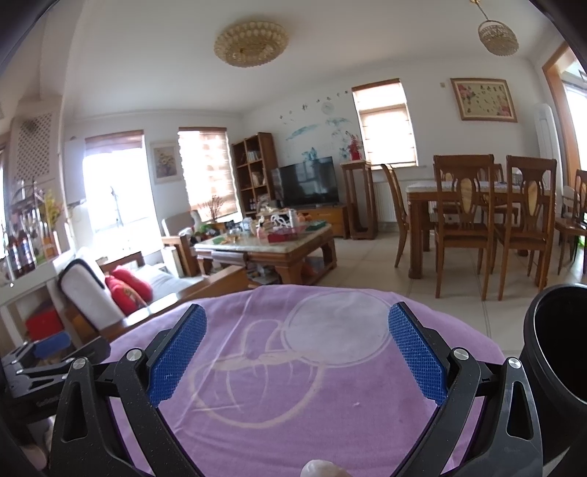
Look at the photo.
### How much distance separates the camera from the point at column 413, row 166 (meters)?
approximately 2.821 m

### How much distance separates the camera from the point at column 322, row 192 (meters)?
approximately 3.465 m

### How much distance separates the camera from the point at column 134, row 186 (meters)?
approximately 2.705 m

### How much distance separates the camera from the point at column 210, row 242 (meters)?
approximately 2.426 m

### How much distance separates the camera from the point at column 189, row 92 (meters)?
approximately 2.727 m

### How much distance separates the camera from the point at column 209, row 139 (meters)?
approximately 3.767 m

